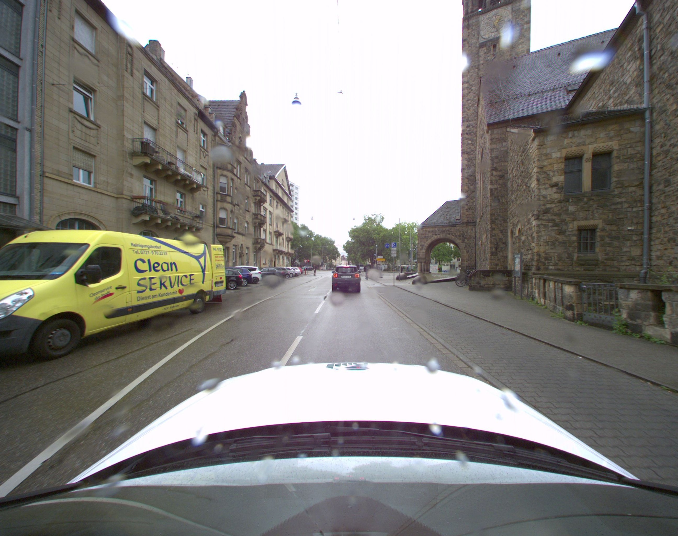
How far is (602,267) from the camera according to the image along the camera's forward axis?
941 cm

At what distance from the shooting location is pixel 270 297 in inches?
489

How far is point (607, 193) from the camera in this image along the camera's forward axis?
9.37 metres

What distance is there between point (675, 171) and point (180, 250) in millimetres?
15335

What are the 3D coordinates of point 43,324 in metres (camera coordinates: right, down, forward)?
(-5.05, 0.97, 4.27)

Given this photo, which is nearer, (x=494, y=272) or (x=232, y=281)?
(x=494, y=272)

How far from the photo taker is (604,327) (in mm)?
5893

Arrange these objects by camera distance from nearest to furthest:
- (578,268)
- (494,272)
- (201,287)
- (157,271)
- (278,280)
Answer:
(157,271) → (201,287) → (578,268) → (494,272) → (278,280)

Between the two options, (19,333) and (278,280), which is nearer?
(19,333)

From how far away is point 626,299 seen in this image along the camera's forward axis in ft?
17.5

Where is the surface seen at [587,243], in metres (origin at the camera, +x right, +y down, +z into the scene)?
(10.68, -1.00, 11.12)

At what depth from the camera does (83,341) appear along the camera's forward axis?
507cm

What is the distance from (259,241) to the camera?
38.4 m

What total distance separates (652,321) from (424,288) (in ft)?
40.4

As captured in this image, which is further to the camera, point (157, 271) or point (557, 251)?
point (557, 251)

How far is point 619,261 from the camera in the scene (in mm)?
9175

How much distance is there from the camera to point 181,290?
7.81m

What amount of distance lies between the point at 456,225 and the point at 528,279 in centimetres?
2291

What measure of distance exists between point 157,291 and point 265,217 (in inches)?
1414

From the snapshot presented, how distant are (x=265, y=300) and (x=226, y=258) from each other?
21183 mm

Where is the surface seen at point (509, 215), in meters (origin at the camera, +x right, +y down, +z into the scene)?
(10.46, -3.20, 16.06)

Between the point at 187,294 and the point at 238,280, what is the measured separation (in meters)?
9.65

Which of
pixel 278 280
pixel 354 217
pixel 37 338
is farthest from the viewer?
pixel 354 217
